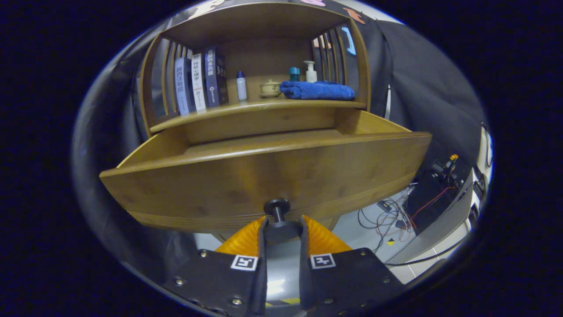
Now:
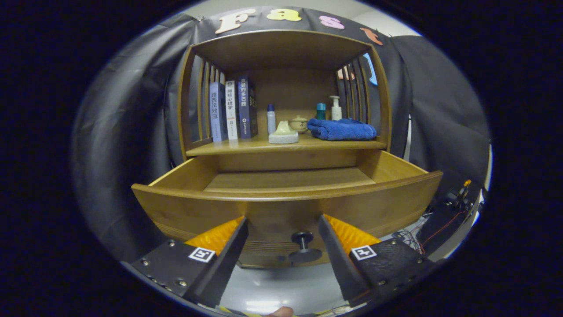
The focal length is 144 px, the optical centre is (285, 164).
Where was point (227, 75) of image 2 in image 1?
[195, 51]
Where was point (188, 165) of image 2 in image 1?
[154, 141]
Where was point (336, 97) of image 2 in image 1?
[311, 62]
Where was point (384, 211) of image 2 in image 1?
[374, 168]
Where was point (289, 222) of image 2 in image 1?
[259, 186]
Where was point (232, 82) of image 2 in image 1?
[198, 55]
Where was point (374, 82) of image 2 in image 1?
[353, 51]
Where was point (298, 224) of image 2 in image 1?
[270, 189]
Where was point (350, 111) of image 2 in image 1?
[326, 77]
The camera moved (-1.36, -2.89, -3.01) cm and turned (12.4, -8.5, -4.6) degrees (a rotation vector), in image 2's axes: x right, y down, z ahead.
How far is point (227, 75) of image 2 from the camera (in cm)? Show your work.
Match in image 1: (195, 51)
Lens distortion: too large to triangulate
Depth ~ 52.5 cm
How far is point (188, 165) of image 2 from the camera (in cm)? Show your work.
Match in image 1: (154, 141)
Lens distortion: too large to triangulate
Depth ~ 28.2 cm
